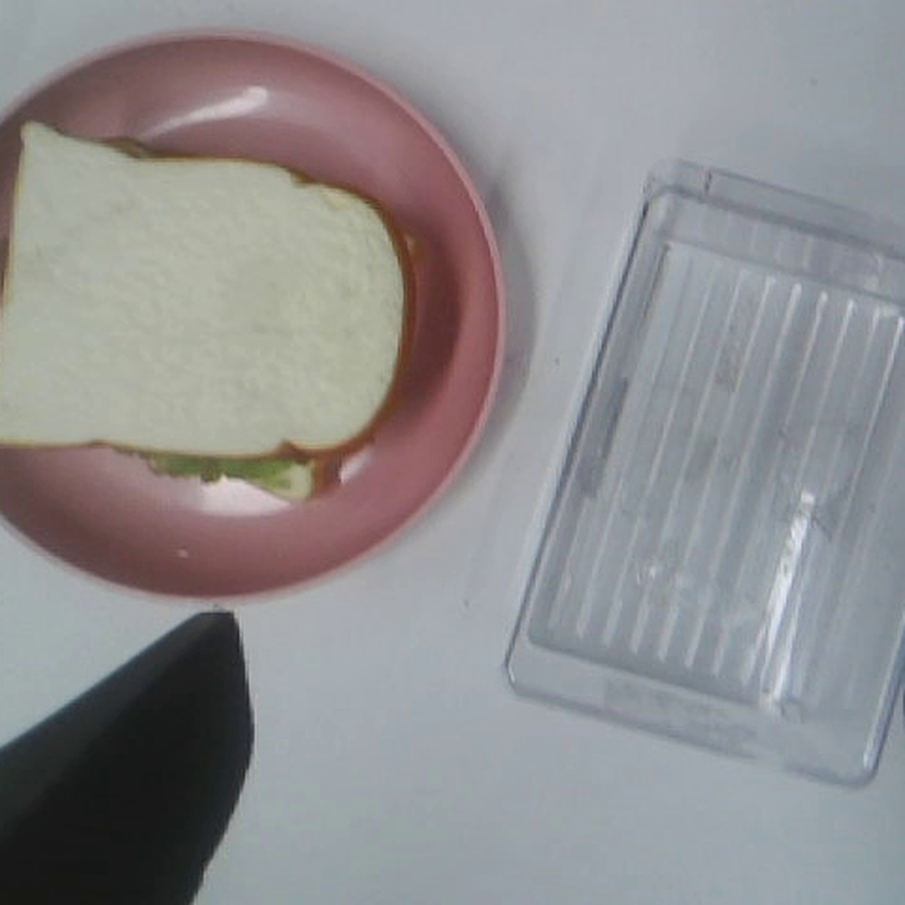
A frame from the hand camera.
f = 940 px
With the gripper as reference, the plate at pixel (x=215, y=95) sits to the left.
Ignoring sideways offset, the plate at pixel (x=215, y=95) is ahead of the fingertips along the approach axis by 11 inches.
